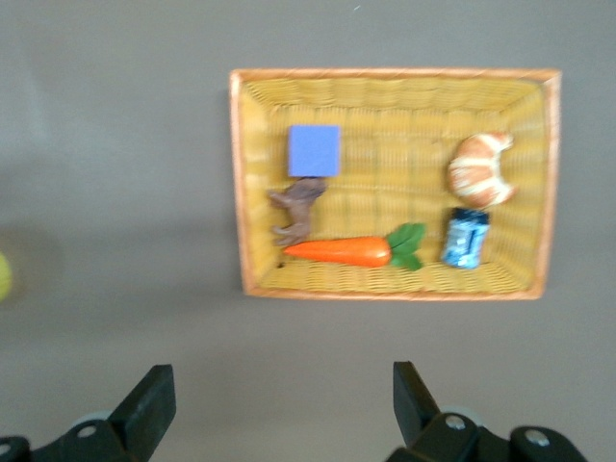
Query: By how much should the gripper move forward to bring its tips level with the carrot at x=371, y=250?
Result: Roughly 349 mm
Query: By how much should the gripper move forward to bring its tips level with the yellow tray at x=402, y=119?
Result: Roughly 362 mm
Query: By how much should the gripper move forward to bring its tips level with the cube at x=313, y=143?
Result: Roughly 310 mm
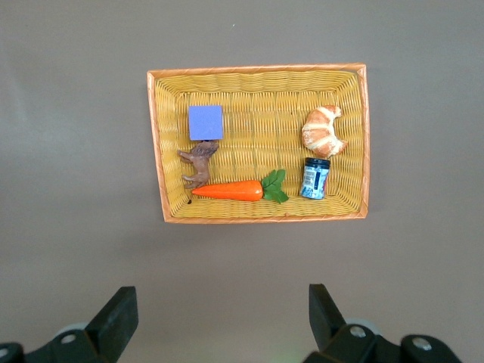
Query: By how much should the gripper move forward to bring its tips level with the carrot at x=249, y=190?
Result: Roughly 426 mm
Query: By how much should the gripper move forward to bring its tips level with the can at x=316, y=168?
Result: Roughly 411 mm
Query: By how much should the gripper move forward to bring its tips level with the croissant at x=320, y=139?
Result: Roughly 407 mm
